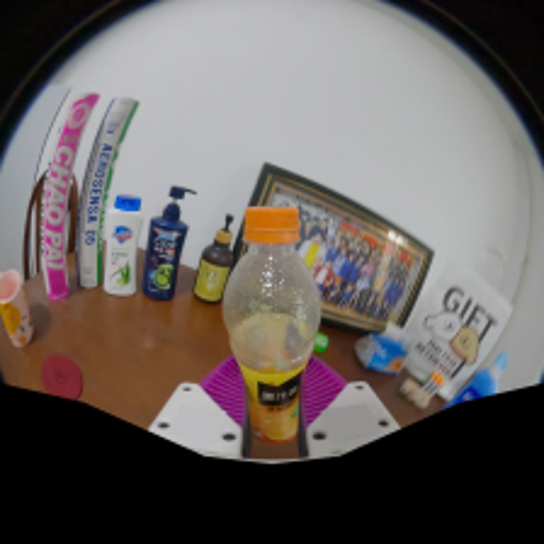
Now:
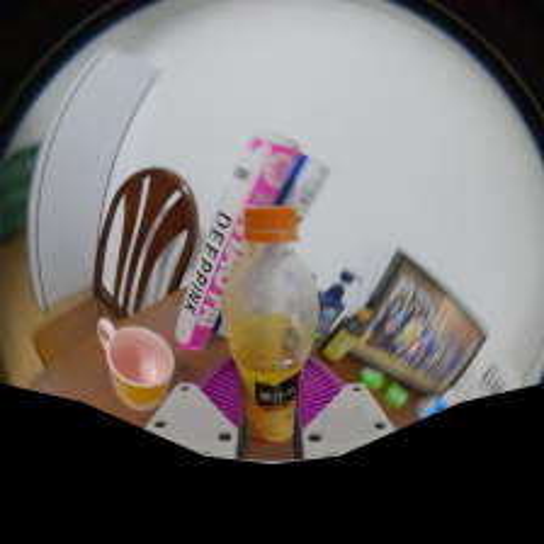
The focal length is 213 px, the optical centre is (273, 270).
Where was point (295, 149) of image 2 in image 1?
[92, 95]
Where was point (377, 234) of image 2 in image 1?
[239, 157]
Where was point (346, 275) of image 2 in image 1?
[174, 190]
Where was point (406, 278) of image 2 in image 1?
[280, 192]
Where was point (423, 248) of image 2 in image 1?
[301, 160]
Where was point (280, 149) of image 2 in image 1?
[80, 103]
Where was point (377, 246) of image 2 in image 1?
[242, 169]
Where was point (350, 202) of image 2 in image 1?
[205, 135]
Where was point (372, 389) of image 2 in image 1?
hidden
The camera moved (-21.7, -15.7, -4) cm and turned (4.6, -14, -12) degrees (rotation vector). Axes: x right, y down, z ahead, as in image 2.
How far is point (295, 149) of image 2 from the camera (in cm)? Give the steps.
Match in image 1: (92, 95)
Lens distortion: too large to triangulate
Depth ≈ 24.3 cm
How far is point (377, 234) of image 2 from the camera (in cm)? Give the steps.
Match in image 1: (239, 157)
Lens distortion: too large to triangulate
Depth ≈ 58.3 cm
